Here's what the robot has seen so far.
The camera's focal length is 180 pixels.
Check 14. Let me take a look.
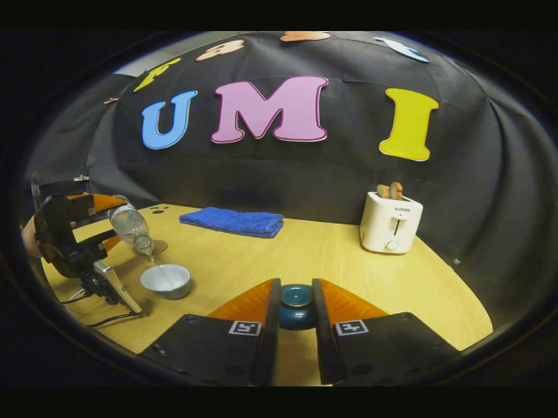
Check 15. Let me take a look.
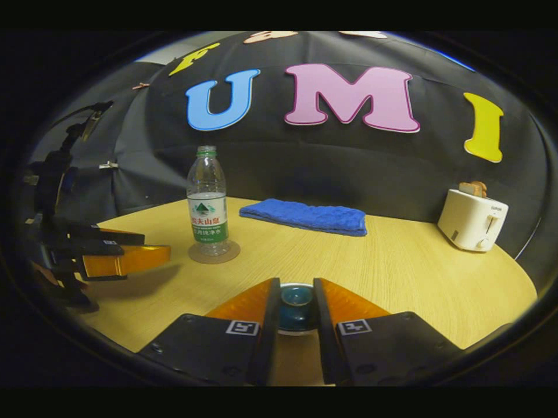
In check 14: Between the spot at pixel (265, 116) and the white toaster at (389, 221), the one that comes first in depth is the white toaster at (389, 221).
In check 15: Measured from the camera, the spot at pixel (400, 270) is 23.6 cm away.
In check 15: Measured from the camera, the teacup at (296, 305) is 10.6 cm away.
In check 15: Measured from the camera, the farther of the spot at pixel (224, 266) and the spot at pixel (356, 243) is the spot at pixel (356, 243).
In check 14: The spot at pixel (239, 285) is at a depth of 26.0 cm.
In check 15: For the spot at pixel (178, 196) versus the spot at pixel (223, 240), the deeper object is the spot at pixel (178, 196).
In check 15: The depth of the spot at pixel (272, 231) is 40.8 cm.
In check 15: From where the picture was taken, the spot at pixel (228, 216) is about 48.6 cm away.
